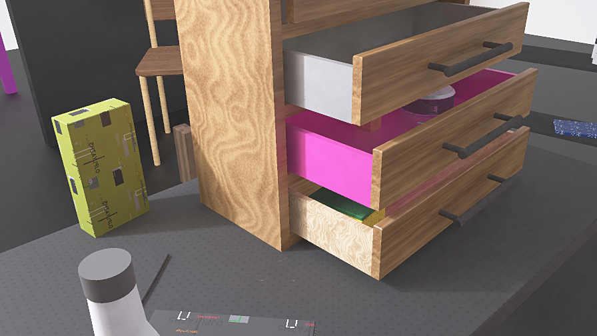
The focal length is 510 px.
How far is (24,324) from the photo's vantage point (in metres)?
0.575

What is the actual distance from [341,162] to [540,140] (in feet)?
7.461

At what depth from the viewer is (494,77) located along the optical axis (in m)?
0.807

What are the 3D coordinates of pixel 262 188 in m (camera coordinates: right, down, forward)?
(-0.047, 0.027, 0.662)

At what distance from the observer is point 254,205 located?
0.691m

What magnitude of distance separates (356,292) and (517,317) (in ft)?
3.506

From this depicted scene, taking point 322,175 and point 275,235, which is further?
point 275,235

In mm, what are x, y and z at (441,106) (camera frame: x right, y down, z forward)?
(221, -95, 784)

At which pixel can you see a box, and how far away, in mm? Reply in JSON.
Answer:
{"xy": [102, 165], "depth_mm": 697}

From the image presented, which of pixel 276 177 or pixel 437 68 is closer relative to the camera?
pixel 437 68

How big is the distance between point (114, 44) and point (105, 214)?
84.33 inches

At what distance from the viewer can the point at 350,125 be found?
775mm

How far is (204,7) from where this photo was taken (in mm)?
617

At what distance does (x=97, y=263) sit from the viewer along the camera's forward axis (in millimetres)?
299

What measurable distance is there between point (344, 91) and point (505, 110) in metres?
0.310

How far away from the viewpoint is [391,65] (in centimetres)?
54.0

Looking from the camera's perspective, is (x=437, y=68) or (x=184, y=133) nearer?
(x=437, y=68)

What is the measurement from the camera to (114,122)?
0.692 metres
